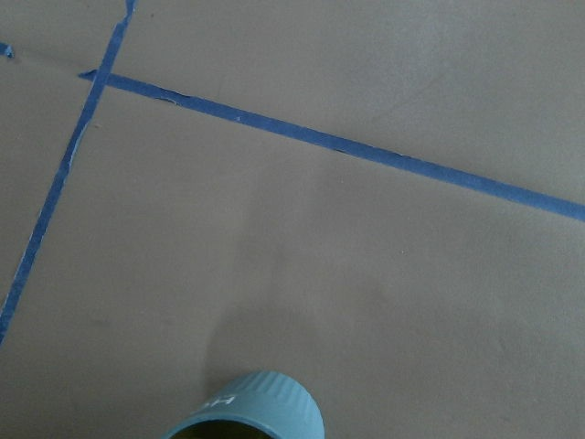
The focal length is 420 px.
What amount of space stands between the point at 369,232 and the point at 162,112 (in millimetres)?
176

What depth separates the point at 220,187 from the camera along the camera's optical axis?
0.990 feet

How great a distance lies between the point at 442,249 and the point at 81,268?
254 millimetres

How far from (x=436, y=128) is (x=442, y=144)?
0.041 ft

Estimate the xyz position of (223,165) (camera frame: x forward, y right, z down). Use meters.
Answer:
(0.304, -0.050, -0.037)

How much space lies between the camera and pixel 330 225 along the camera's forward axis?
0.951 feet

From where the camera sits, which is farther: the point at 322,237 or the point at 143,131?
the point at 143,131

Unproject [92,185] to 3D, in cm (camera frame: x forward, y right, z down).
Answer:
(31.3, -14.9, -2.4)

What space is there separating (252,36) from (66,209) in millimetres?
189

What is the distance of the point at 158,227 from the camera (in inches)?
11.93

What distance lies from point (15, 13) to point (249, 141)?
22.7 cm

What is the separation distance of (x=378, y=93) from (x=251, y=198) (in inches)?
4.58

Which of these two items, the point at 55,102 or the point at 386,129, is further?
the point at 55,102

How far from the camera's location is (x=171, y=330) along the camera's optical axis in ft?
0.959

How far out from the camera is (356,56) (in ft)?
0.997

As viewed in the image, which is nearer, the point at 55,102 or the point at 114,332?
the point at 114,332

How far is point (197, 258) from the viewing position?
0.297m

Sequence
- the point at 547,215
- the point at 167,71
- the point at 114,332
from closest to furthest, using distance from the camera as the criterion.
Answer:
1. the point at 547,215
2. the point at 114,332
3. the point at 167,71

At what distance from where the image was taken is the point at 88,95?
0.323m

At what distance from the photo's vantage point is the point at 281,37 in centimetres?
31.2

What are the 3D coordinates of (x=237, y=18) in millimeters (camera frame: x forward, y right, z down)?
(318, -42, -150)

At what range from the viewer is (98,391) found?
0.959 ft

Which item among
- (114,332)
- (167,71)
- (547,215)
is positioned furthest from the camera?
(167,71)
